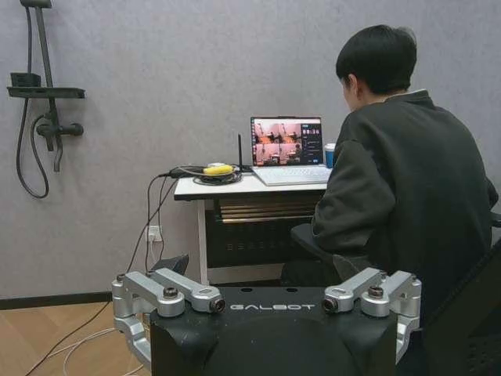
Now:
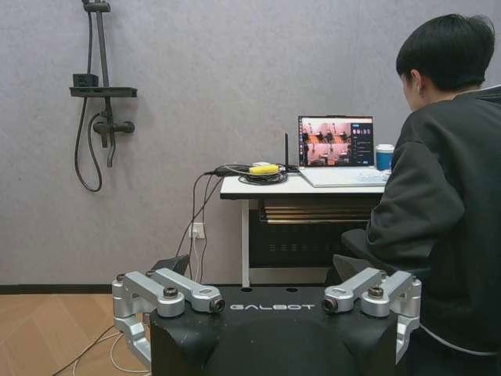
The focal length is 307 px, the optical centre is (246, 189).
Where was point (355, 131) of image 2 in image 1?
[304, 132]
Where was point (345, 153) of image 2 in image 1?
[294, 152]
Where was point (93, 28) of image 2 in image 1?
[32, 25]
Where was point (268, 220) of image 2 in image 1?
[223, 219]
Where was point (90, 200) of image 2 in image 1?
[36, 208]
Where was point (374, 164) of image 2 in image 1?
[324, 162]
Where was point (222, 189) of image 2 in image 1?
[177, 191]
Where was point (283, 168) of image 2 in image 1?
[237, 168]
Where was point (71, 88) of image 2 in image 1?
[10, 88]
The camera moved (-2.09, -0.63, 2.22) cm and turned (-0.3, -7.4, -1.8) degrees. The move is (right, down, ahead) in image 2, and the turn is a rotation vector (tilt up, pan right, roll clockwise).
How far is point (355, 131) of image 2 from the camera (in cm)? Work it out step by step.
Same point in image 1: (304, 132)
Lens distortion: small
Corrected for the turn = (304, 132) rotated by (0.3, 7.4, 1.8) degrees = (348, 131)
Shift in x = 348 - 355 = -7 px, too small to triangulate
Depth by eye ≈ 135.3 cm
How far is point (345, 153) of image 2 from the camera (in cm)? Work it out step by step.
Same point in image 1: (294, 152)
Lens distortion: small
Corrected for the turn = (294, 152) rotated by (0.3, 7.4, 1.8) degrees = (337, 151)
Shift in x = 337 - 345 = -8 px, too small to triangulate
Depth by eye ≈ 134.9 cm
